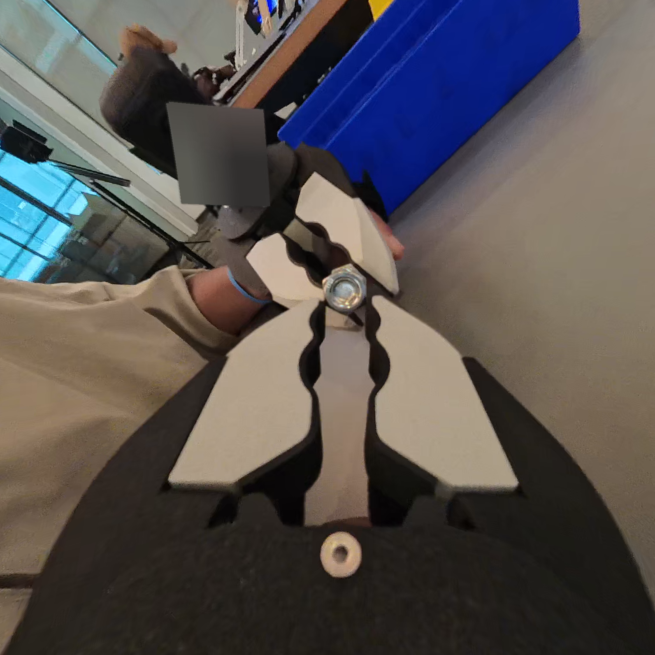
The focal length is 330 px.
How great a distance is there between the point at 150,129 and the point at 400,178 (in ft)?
0.773

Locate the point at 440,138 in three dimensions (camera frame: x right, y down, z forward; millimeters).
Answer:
(113, -187, 319)

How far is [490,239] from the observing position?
24.7 centimetres

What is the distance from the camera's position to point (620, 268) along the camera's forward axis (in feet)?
0.573

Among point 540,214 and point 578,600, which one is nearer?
point 578,600

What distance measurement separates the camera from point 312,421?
7.5 cm

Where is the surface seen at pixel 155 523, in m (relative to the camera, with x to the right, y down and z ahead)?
(-0.029, 0.033, 0.058)

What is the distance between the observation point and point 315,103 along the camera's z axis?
0.447m

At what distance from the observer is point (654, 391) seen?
0.460 feet

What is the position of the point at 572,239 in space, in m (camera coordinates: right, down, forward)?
(0.158, -0.057, 0.202)

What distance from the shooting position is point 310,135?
0.466 meters

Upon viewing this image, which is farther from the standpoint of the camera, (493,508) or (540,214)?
(540,214)

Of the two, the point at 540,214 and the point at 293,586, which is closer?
the point at 293,586

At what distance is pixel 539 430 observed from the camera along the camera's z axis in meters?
0.071

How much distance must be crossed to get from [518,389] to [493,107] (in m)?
0.291

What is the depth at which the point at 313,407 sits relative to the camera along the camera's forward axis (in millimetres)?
79

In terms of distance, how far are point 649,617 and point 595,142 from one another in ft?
0.957

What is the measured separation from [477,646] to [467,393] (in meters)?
0.049

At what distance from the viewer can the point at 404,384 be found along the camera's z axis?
0.276ft

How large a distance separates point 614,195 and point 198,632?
0.279 meters

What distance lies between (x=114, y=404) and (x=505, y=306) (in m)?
0.332
